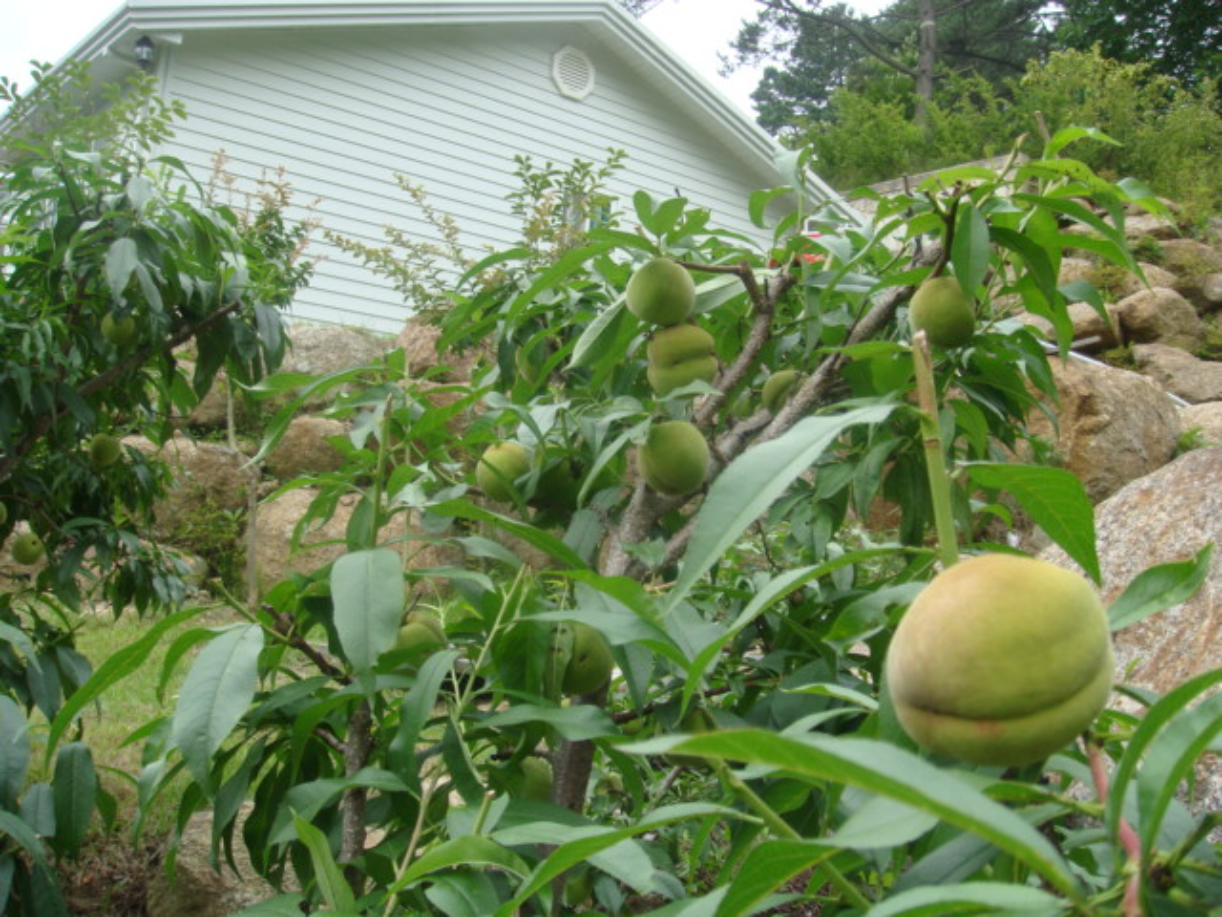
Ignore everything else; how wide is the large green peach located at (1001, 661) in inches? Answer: 2.5
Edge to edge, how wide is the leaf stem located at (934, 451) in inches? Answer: 0.2
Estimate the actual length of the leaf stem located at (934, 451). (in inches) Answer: 2.8
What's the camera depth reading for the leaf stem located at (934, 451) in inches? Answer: 18.9
